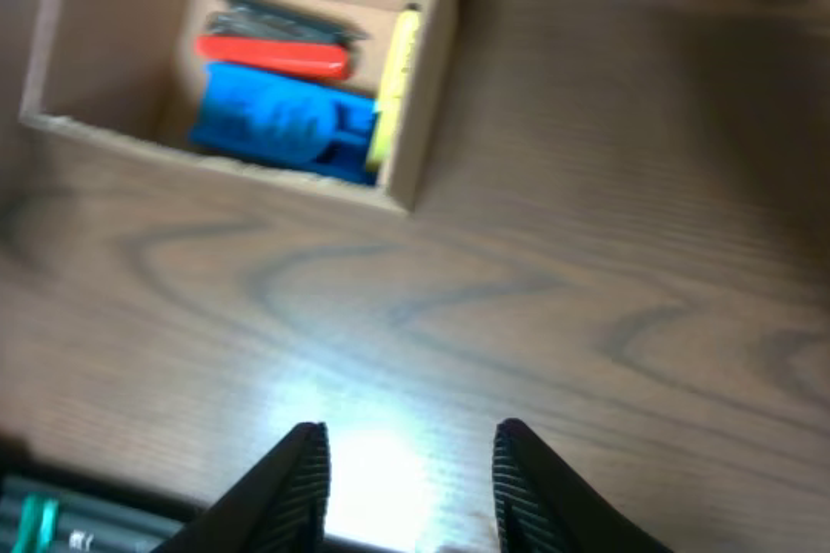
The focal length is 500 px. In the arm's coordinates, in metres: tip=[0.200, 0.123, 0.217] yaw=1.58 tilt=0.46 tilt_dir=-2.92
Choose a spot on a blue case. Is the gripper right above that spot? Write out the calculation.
Blue case: at (294, 123)
Where the gripper would land: (449, 336)
Gap right in the image ≈ -0.095 m
Gap up in the image ≈ 0.133 m
Image right, in the arm's axes = (cos(yaw), sin(yaw)) = (cos(1.58), sin(1.58)) = (-0.009, 1.000)
Image up, in the arm's axes = (-sin(yaw), cos(yaw)) = (-1.000, -0.009)
Move = gap right × image right + gap up × image up = -0.095 × (-0.009, 1.000) + 0.133 × (-1.000, -0.009) = (-0.132, -0.096) m
Target = tip + move = (0.200, 0.123) + (-0.132, -0.096) = (0.068, 0.027) m
Length of the move = √((-0.132)² + (-0.096)²) = 0.163 m
Lined up (within 0.02 m)? 0.163 ≥ 0.02, so no
